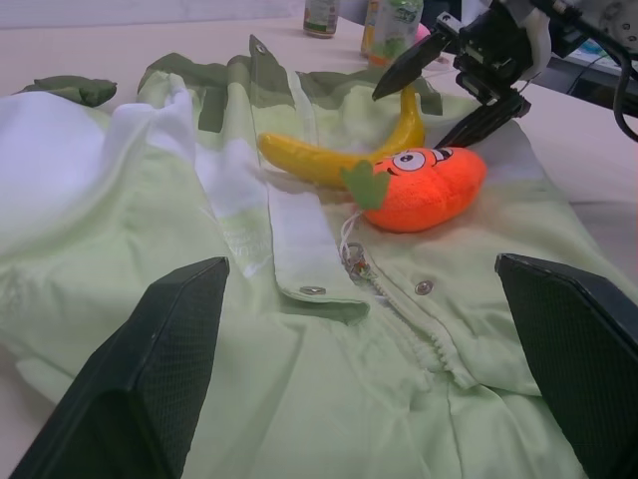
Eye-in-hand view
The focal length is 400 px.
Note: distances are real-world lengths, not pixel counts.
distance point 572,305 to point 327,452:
8 centimetres
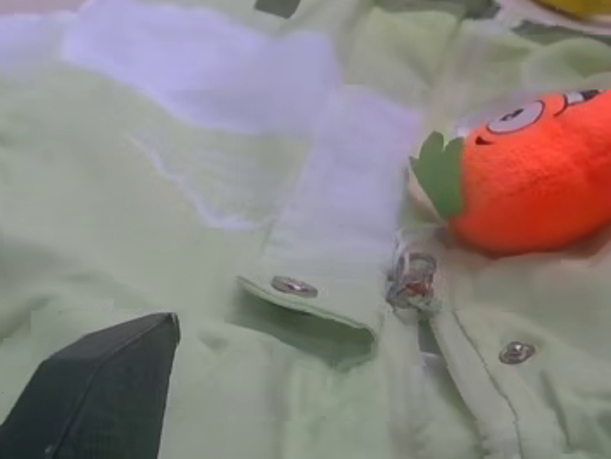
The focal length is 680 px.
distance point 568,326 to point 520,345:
2 centimetres
